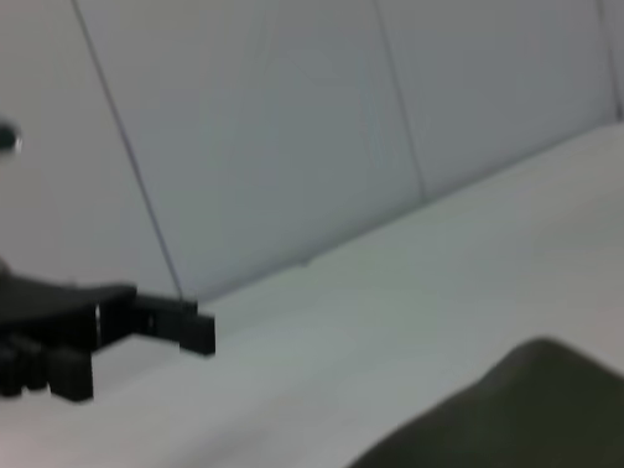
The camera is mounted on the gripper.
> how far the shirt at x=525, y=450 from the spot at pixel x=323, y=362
approx. 244 millimetres
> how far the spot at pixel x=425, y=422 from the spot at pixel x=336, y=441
approx. 64 millimetres
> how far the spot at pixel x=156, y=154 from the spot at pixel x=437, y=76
approx. 421 millimetres
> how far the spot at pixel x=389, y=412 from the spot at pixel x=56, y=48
approx. 547 millimetres
